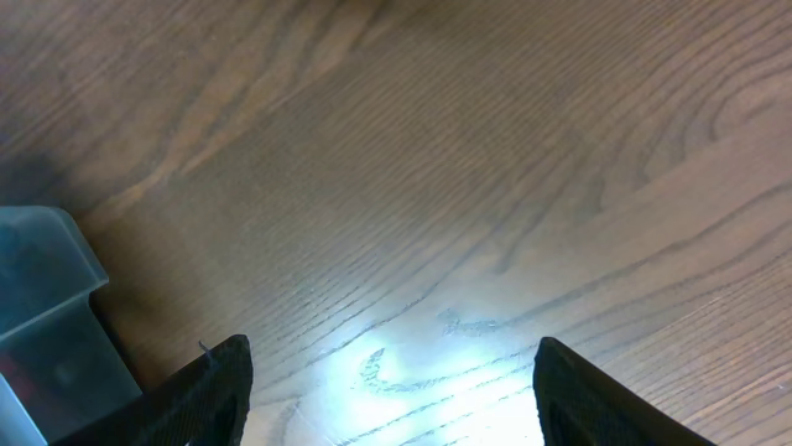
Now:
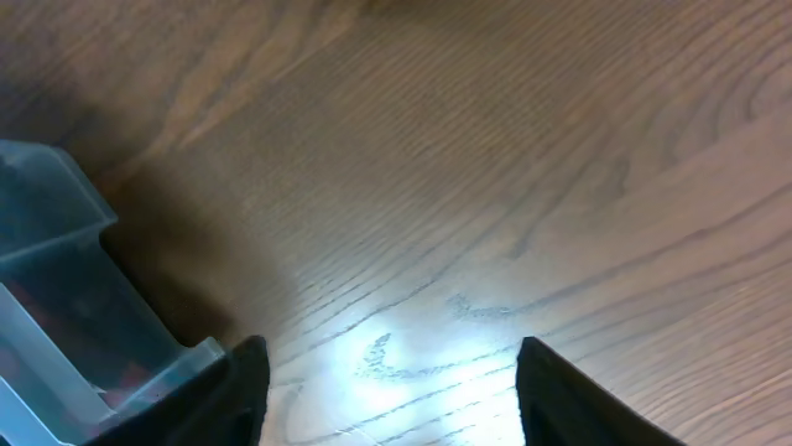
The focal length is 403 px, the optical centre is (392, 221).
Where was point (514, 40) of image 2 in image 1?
[493, 70]
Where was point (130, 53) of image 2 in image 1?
[135, 88]
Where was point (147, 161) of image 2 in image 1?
[151, 188]
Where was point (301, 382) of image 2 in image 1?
[299, 397]
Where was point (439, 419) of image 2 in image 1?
[433, 431]
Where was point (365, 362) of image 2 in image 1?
[361, 377]
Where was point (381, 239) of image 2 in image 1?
[373, 258]
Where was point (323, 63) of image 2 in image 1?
[316, 94]
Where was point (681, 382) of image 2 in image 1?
[664, 389]
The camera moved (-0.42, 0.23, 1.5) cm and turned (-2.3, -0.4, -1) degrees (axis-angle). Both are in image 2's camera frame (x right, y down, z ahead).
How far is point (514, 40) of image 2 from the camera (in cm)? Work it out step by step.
Match in image 1: (493, 70)
Lens distortion: small
With the camera's turn undone = (493, 70) rotated by (2.3, 0.4, 1) degrees = (500, 53)
Shift in x = 500 − 514 = -14 px
Pixels from centre = 500 − 392 = 108 px
Depth = (focal length × move right − pixels from centre × move ahead) / shift = (403 × (-0.42) − 108 × 1.5) / (-14) = (-169.26 − 162) / (-14) = -331.26 / (-14) = 23.7 cm
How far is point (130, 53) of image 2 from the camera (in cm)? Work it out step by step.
Match in image 1: (135, 88)
Lens distortion: small
With the camera's turn undone = (135, 88) rotated by (2.3, 0.4, 1) degrees = (138, 66)
Shift in y = 66 − 53 = 13 px
Pixels from centre = 66 − 221 = -155 px
Depth = (focal length × move down − pixels from centre × move ahead) / shift = (403 × 0.23 − (-155) × 1.5) / 13 = (92.69 − (-232.5)) / 13 = 325.19 / 13 = 25.0 cm
